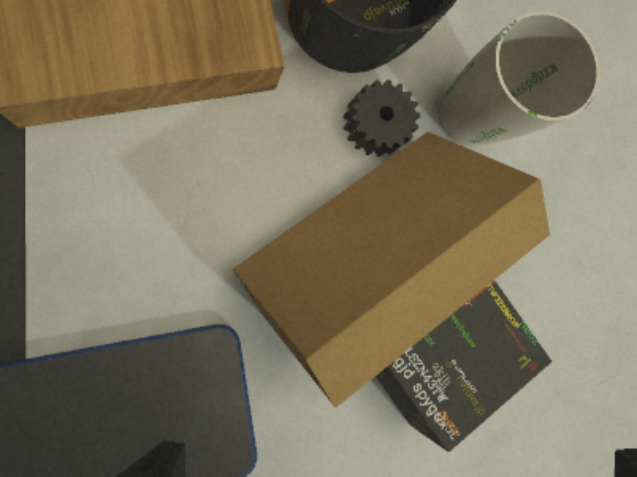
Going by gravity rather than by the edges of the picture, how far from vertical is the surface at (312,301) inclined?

36°

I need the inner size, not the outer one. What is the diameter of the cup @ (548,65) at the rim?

4.8 cm

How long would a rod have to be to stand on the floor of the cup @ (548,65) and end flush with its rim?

7.4 cm

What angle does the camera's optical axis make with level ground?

78°

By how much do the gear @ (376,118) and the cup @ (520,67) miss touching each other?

1.6 cm

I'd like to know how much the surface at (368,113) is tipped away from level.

0°

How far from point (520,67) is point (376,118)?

8.2 cm

